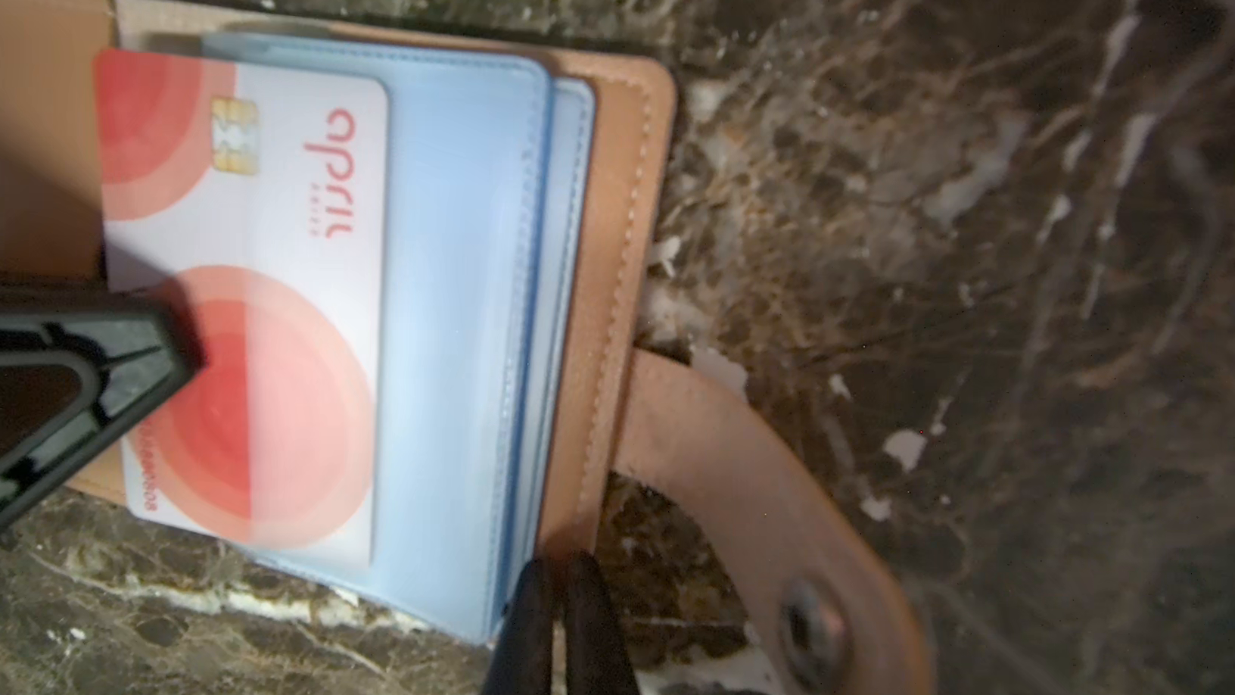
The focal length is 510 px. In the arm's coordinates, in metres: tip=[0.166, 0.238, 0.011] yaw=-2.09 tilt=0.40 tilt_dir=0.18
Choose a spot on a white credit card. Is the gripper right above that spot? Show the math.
White credit card: pixel (275, 294)
Spot straight below the gripper: (557, 580)
Gap right in the image ≈ -0.046 m
Gap up in the image ≈ 0.050 m
Image right, in the arm's axes = (cos(yaw), sin(yaw)) = (cos(-2.09), sin(-2.09)) = (-0.496, -0.868)
Image up, in the arm's axes = (-sin(yaw), cos(yaw)) = (0.868, -0.496)
Move = gap right · image right + gap up · image up = -0.046 · (-0.496, -0.868) + 0.050 · (0.868, -0.496) = (0.066, 0.015) m
New position = tip + move = (0.166, 0.238) + (0.066, 0.015) = (0.232, 0.253) m
Distance to move = √(0.066² + 0.015²) = 0.068 m
Lined up (within 0.02 m)? 0.068 ≥ 0.02, so no
